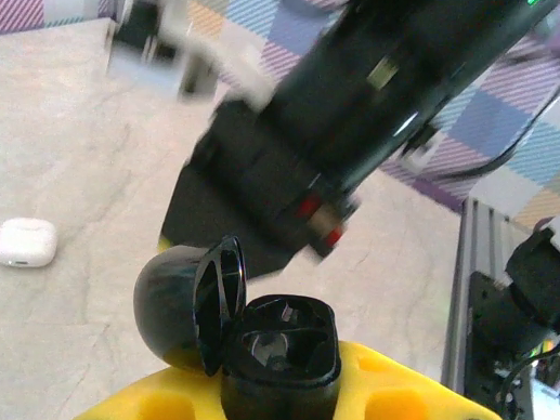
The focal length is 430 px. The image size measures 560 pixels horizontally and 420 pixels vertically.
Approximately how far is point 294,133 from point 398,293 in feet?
1.211

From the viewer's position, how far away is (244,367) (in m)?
0.066

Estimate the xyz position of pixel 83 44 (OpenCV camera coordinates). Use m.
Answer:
(-0.306, -0.258, 0.659)

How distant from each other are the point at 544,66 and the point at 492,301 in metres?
0.356

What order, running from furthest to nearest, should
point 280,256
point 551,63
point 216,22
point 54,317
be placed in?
point 216,22
point 551,63
point 54,317
point 280,256

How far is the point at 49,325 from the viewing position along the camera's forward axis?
0.317 m

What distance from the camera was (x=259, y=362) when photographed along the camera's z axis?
68 millimetres

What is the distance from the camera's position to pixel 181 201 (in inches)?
6.79

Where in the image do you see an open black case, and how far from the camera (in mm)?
(278, 356), 76 mm

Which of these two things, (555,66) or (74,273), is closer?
(74,273)

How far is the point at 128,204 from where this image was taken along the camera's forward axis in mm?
440

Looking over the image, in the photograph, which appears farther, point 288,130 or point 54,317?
point 54,317

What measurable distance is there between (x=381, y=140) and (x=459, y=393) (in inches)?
13.52

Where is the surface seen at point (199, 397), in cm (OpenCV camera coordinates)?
(-1.3, 2.9, 6.6)

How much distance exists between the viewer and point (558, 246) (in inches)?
15.39

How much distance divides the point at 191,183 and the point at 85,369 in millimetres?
212

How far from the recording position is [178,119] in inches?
23.38

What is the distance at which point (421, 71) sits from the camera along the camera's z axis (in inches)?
5.91
